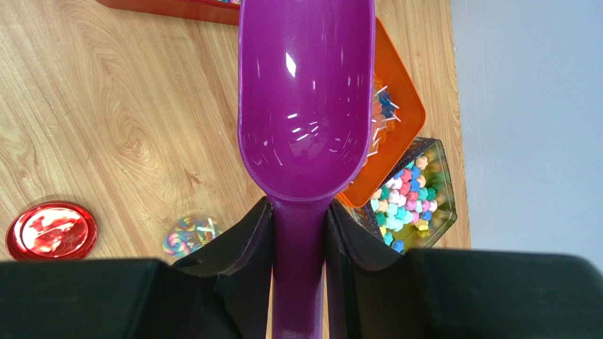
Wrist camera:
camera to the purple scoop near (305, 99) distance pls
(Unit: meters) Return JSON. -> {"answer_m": 0.113}
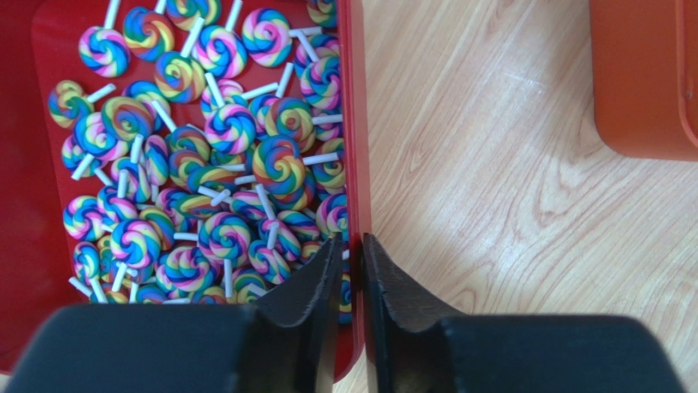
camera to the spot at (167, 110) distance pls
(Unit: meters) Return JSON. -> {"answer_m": 0.184}
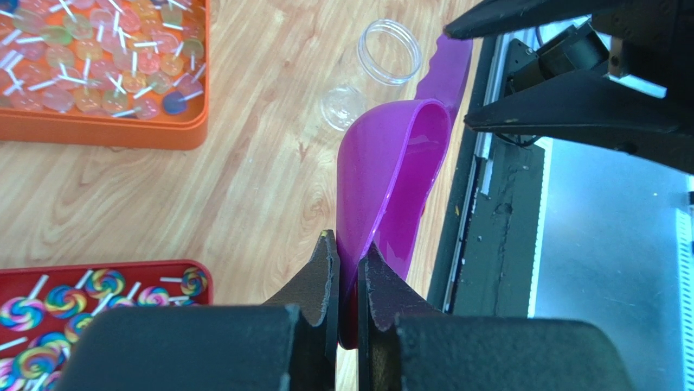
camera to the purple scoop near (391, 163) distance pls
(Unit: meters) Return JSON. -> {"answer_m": 0.122}
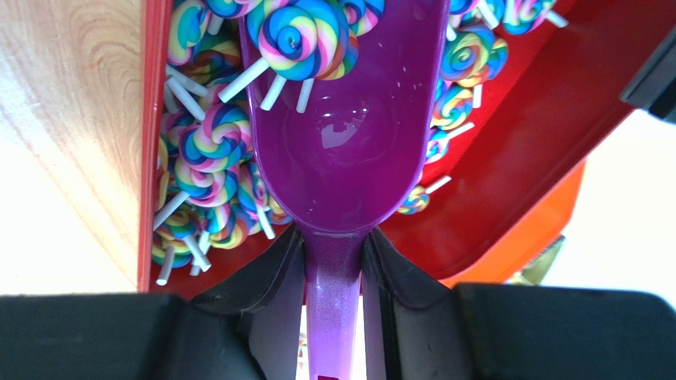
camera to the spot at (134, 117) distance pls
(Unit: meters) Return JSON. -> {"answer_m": 0.149}
